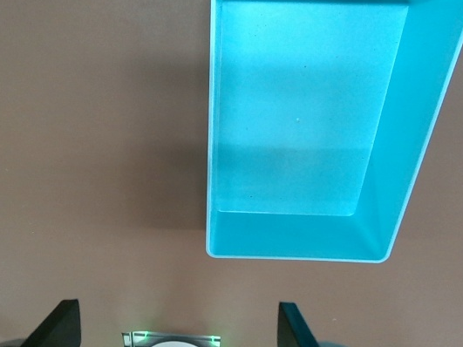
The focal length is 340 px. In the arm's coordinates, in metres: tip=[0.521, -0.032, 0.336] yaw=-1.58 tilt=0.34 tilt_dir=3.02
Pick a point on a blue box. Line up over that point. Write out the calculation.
Blue box: at (394, 151)
Where the gripper would land: (203, 124)
Offset right in the image: about 0.242 m
Offset up in the image: about -0.020 m
Image right, in the arm's axes = (cos(yaw), sin(yaw)) = (cos(-1.58), sin(-1.58)) = (-0.009, -1.000)
Image up, in the arm's axes = (-sin(yaw), cos(yaw)) = (1.000, -0.009)
Move = offset right * image right + offset up * image up = 0.242 * (-0.009, -1.000) + (-0.020) * (1.000, -0.009) = (-0.022, -0.242) m
Target = tip + move = (0.521, -0.032) + (-0.022, -0.242) = (0.499, -0.274) m
Length of the move = sqrt((-0.022)^2 + (-0.242)^2) = 0.243 m
Lined up to begin with (within 0.02 m)? 0.243 >= 0.02, so no
